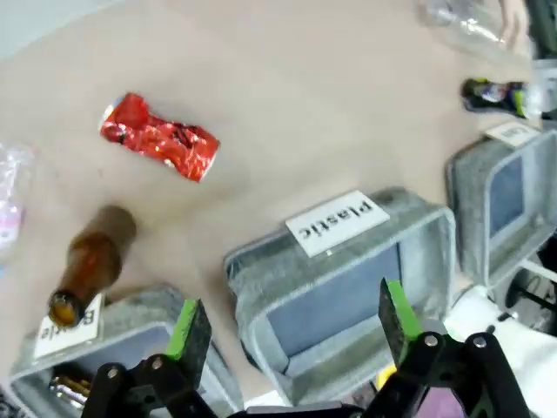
Find out if the spot at <437, 362> is farther than 2 in from the camera
Reply YES or NO.
Answer:
YES
distance from camera to the spot at <493, 222>?
Answer:
roughly 20.5 in
Taking 1.6 in as the threshold, is the spot at <488, 392> beyond it from the camera? Reply YES or NO.
Answer:
YES
The spot at <43, 393> closer than the spot at <395, 311>? Reply YES or NO.
Answer:
NO
Can you tell how far the spot at <484, 395> is from the camera?
Answer:
roughly 2.7 in
What's the range from the camera to the spot at <397, 138>?
Answer:
roughly 16.4 in
